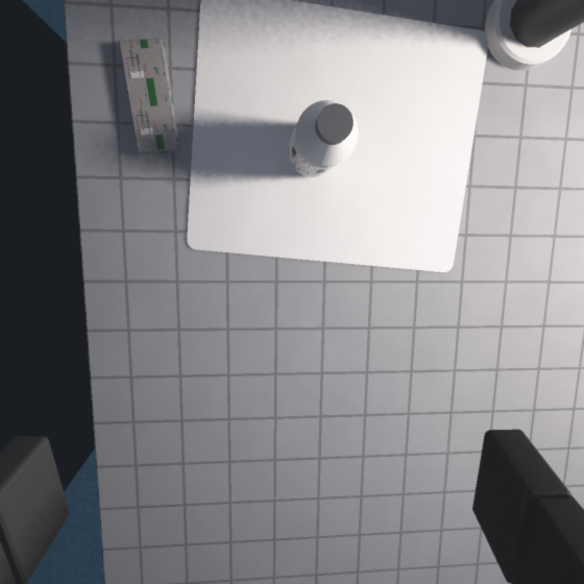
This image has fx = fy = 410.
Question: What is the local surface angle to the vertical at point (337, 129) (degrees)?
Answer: 90

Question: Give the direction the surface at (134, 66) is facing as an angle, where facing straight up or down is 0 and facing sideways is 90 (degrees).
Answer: 0

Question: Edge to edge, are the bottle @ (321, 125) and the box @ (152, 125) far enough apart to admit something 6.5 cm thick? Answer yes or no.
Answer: yes

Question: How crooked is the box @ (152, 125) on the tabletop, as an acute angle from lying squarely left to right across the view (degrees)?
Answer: 84

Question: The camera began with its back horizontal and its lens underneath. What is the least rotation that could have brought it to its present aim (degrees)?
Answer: 11

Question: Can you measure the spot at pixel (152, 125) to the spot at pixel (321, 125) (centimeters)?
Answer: 20.0

